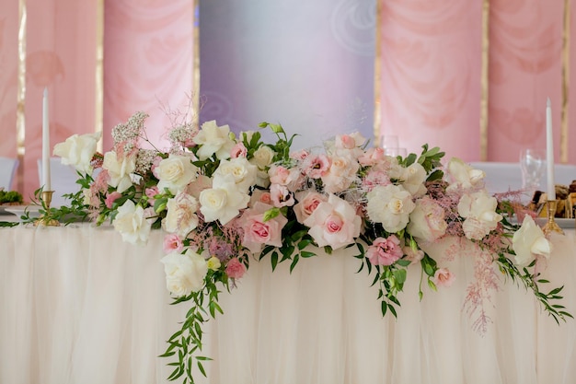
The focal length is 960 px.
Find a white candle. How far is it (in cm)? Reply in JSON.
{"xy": [549, 152], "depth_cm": 221.2}
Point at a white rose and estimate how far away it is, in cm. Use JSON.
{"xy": [529, 242], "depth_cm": 196.6}
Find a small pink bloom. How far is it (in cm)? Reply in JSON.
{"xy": [385, 250], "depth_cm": 195.9}
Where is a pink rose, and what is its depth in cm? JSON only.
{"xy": [334, 223], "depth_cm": 189.5}
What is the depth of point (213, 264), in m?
1.904
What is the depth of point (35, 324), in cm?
213.8
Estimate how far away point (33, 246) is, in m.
2.122
